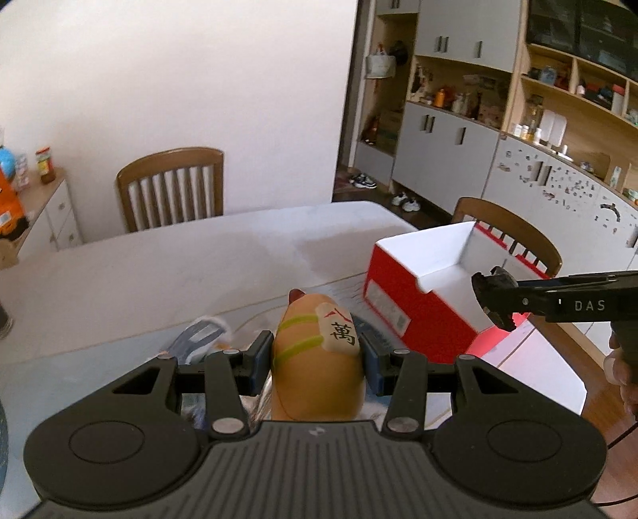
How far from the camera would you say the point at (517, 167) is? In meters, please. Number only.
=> 1.643
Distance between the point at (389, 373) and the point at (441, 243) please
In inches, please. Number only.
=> 19.4
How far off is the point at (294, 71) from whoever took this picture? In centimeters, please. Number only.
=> 110.6
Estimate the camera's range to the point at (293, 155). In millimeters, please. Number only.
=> 1360
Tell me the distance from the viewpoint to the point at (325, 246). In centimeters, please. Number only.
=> 62.5
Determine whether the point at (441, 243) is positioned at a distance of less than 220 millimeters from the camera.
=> no
